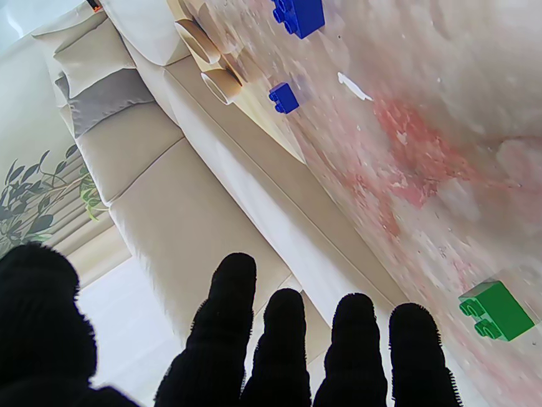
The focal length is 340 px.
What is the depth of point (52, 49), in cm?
87.1
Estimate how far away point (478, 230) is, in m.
0.204
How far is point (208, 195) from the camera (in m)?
0.637
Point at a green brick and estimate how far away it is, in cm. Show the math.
Pixel: (494, 309)
Edge pixels: (474, 328), (514, 298)
Size in the image = sqrt((514 - 474)**2 + (328 - 298)**2) = 50 px
Actual size ~ 3.3 cm
Distance = focal length * actual size / size in the image = 340 * 3.3 / 50 = 22.4 cm
